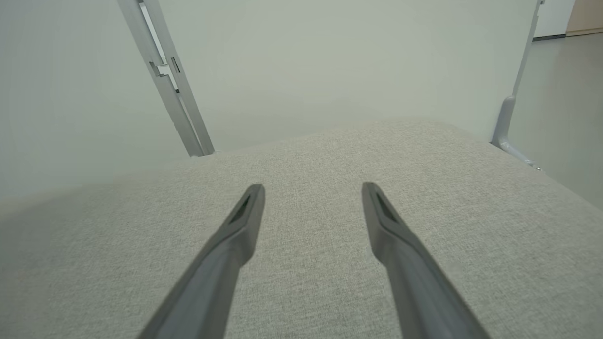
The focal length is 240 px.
- In three-dimensional space, how far apart are the grey metal post at pixel (169, 83) and the pale partition wall at pixel (333, 58)? Reply in plain English.
- The distance is about 41.9 cm.
- From the camera, how far is the spot at (100, 191)? Reply in plain English.
- I'd estimate 35.9 cm.
- For this image, is the grey metal post at pixel (169, 83) less than 130 cm away from the camera? Answer yes or no.
- Yes.
- Checking: how far is the pale partition wall at pixel (333, 58) from my camera right now? Reply in plain English.
- Somewhere near 62.7 cm.
- is the camera less than 20 cm away from the spot at (293, 146)
Answer yes or no.
- No.
- Depth comparison between the spot at (297, 321) and the spot at (276, 250): which is farther? Reply in plain English.
- The spot at (276, 250) is the more distant one.
